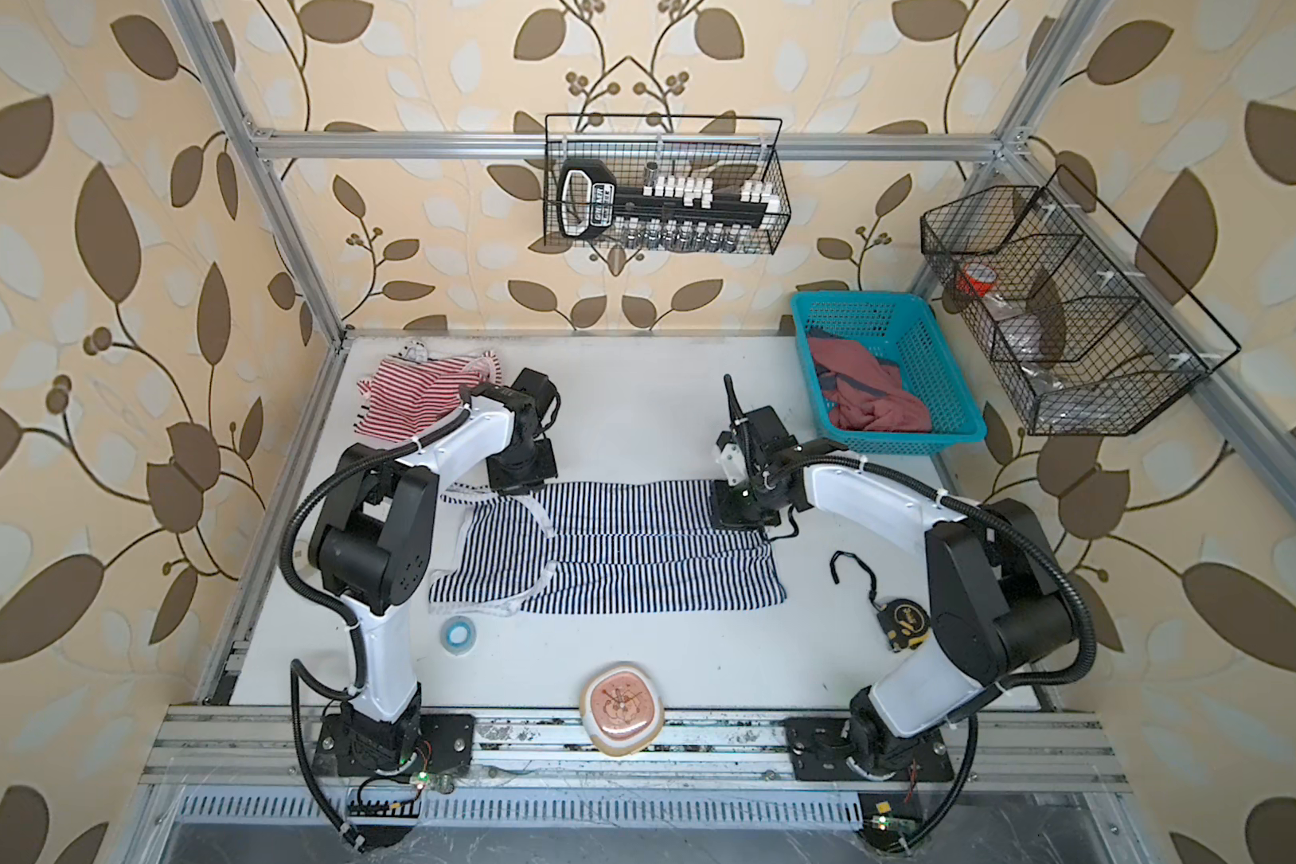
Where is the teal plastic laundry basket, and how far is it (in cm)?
(884, 363), 116.4 cm
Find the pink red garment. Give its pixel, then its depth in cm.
(853, 407), 105.8 cm
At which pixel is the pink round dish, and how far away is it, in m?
(622, 709), 0.760 m
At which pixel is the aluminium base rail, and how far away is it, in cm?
(1063, 751), 76.8 cm
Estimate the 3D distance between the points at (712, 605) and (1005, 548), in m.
0.435
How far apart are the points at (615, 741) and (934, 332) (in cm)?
90.0
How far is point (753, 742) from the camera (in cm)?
76.8
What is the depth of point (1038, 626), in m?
0.466
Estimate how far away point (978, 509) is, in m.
0.509
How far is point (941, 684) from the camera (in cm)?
55.1
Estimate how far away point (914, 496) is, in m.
0.548
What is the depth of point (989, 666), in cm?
46.4
